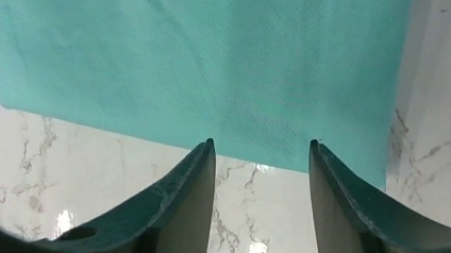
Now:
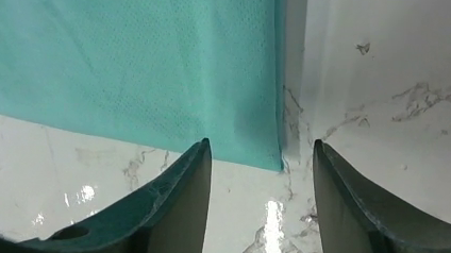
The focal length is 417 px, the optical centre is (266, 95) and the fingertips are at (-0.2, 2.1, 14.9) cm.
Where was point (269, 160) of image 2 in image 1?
[378, 176]
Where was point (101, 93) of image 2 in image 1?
[211, 106]
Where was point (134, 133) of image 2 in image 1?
[236, 147]
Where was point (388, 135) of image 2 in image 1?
out of view
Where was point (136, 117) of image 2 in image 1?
[243, 131]
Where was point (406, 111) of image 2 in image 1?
out of view
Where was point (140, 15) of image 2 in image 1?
[268, 34]
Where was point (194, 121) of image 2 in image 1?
[301, 136]
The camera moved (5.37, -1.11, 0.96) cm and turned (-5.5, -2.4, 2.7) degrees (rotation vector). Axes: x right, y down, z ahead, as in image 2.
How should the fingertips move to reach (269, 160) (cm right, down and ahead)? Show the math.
Same point in image 1: (378, 176)
Lens distortion: small
Without the rotation = (378, 176) rotated by (5.5, 2.4, -2.7) degrees = (398, 130)
Shift in x = 398 - 269 = 129 px
Pixels from centre = 398 - 266 = 132 px
Depth = (focal length · move right - pixels from centre · move ahead) / shift = (417 · 5.37 - 132 · 0.96) / 129 = (2239.29 - 126.72) / 129 = 2112.57 / 129 = 16.4 cm
Right of the camera = (x - centre x) · depth / focal length = (269 - 266) · 16.4 / 417 = 0.1 cm
Down from the camera = (y - centre y) · depth / focal length = (160 - 95) · 16.4 / 417 = 2.6 cm
From the fingertips = (right, down, depth) - fingertips = (0.1, 2.6, 16.4) - (-0.2, 2.1, 14.9) = (0.3, 0.5, 1.5) cm
Between the fingers? maybe
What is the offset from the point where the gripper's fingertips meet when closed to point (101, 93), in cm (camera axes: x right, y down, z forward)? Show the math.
Same point in image 1: (211, 106)
Lens distortion: small
Without the rotation = (211, 106) rotated by (5.5, 2.4, -2.7) degrees = (228, 68)
Shift in x = 228 - 101 = 127 px
Pixels from centre = 228 - 266 = -38 px
Depth = (focal length · move right - pixels from centre · move ahead) / shift = (417 · 5.37 - (-38) · 0.96) / 127 = (2239.29 - (-36.48)) / 127 = 2275.77 / 127 = 17.9 cm
Right of the camera = (x - centre x) · depth / focal length = (101 - 266) · 17.9 / 417 = -7.1 cm
Down from the camera = (y - centre y) · depth / focal length = (93 - 95) · 17.9 / 417 = -0.1 cm
From the fingertips = (right, down, depth) - fingertips = (-7.1, -0.1, 17.9) - (-0.2, 2.1, 14.9) = (-6.9, -2.2, 3.0) cm
Between the fingers? no
